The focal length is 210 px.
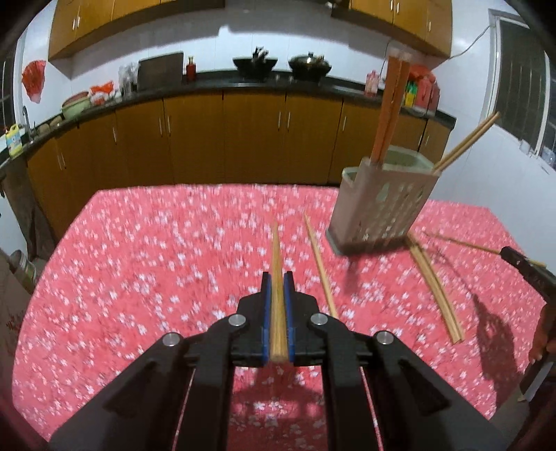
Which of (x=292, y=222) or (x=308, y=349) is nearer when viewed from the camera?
(x=308, y=349)

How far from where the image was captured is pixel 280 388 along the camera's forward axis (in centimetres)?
15.8

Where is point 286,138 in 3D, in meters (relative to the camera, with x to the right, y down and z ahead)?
(0.060, -0.578, 1.327)

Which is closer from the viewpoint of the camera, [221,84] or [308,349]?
[308,349]

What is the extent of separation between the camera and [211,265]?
26.1cm

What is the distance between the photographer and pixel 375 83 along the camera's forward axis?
146.7 centimetres

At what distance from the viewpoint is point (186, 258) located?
0.265 meters

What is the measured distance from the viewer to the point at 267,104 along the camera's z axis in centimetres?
115.3

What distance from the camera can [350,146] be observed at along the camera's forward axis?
141.0cm

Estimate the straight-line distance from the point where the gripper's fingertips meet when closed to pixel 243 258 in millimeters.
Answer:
153

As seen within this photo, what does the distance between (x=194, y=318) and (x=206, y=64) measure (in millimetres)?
1876

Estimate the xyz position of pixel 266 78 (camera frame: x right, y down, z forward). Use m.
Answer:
(-0.077, -1.034, 1.236)

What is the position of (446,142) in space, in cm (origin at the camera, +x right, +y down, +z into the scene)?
(158.5, -79.3, 141.6)

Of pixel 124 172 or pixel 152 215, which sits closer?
pixel 152 215

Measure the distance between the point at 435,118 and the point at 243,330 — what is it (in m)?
2.081

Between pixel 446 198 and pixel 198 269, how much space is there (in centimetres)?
217.6

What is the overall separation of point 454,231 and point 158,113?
1.527 m

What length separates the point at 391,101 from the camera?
129mm

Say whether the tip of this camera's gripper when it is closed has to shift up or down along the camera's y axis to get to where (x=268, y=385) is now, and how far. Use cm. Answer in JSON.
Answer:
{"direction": "down", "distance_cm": 11.4}

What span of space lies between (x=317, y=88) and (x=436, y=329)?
1.371 meters

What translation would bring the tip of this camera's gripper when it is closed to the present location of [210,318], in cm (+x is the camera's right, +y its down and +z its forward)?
(-7.1, 6.4, 7.6)

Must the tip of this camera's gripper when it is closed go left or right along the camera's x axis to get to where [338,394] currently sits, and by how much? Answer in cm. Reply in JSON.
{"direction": "right", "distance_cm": 1.7}

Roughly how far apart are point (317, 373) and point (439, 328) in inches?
7.11

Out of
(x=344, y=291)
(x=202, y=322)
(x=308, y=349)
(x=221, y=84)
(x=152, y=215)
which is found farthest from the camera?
(x=221, y=84)

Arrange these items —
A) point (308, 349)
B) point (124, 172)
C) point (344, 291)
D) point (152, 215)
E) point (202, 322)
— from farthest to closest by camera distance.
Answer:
point (124, 172) > point (152, 215) > point (344, 291) > point (202, 322) > point (308, 349)

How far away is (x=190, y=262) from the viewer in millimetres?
261

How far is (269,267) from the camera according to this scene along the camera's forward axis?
26.8 cm
